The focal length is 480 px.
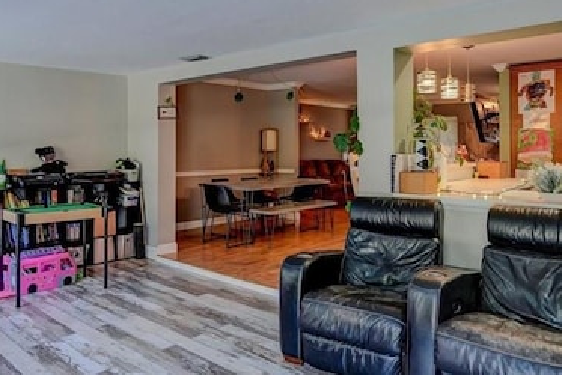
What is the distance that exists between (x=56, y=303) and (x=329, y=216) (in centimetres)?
574

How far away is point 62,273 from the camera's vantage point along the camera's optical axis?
473cm

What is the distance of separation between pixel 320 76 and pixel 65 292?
4740mm

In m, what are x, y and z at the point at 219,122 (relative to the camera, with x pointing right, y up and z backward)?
(-1.07, 1.12, -8.08)

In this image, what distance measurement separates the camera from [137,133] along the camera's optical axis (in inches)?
242

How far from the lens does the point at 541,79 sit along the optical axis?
5.65 metres

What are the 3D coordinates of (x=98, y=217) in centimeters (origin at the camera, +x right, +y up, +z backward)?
(-210, -34, -539)

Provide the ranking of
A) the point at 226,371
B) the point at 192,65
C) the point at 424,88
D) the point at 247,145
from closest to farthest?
the point at 226,371 < the point at 424,88 < the point at 192,65 < the point at 247,145

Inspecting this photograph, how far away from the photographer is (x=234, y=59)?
4.87m

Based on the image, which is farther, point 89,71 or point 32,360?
point 89,71

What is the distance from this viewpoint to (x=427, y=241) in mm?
3345

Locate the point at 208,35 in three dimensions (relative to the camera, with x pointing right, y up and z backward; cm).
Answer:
(-63, 132, -402)

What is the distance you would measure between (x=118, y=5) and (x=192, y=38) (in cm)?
107

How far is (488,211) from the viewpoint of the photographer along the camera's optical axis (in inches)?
125

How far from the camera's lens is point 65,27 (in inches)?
143

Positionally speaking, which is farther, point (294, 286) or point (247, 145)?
point (247, 145)

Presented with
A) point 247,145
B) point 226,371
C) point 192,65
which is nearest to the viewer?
point 226,371

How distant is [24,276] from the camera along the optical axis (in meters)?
4.49

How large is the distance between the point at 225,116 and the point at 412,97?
4722 mm

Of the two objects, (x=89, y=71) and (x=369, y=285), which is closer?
(x=369, y=285)

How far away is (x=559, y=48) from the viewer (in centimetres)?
504

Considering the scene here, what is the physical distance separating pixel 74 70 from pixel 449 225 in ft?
15.1

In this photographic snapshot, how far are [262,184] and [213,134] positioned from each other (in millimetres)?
1508
